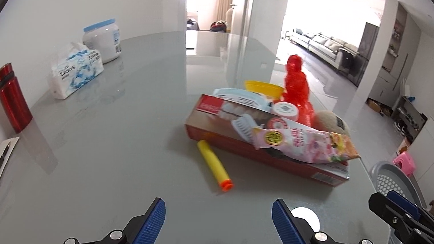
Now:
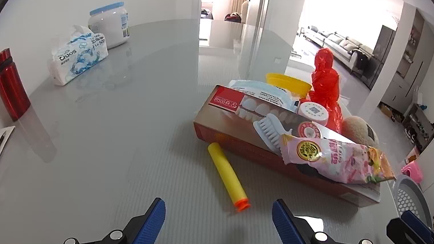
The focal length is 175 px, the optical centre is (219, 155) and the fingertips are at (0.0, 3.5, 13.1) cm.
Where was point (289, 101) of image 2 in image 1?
[263, 103]
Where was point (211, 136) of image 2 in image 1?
[200, 135]
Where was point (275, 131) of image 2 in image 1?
[249, 127]
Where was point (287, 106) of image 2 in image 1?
[262, 107]
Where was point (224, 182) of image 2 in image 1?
[212, 170]
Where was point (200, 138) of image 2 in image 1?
[191, 137]
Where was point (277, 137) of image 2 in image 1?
[250, 131]
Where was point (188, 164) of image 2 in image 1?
[181, 160]
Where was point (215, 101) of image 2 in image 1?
[201, 107]
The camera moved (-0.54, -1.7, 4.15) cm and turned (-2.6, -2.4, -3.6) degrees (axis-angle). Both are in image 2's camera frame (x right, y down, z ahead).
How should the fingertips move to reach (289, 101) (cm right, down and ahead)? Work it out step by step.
In image 1: (263, 103)
Lens distortion: too large to triangulate
Depth by eye ≈ 19.5 cm
Right of the camera ≈ 8.6 cm
Down from the camera ≈ -6.6 cm
Offset = (right, down, depth) - fingertips = (8.6, -6.6, 19.5) - (0.0, 3.5, 13.1) = (8.6, -10.1, 6.4) cm
Is that point where the fingertips would close? no
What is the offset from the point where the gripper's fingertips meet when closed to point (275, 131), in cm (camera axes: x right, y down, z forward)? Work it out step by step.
In image 1: (249, 127)
Lens distortion: too large to triangulate
Depth by eye ≈ 14.8 cm
Right of the camera ≈ 4.9 cm
Down from the camera ≈ -2.1 cm
Offset = (right, down, depth) - fingertips = (4.9, -2.1, 14.8) - (0.0, 3.5, 13.1) = (4.9, -5.6, 1.7) cm
Is that point where the fingertips would close? no
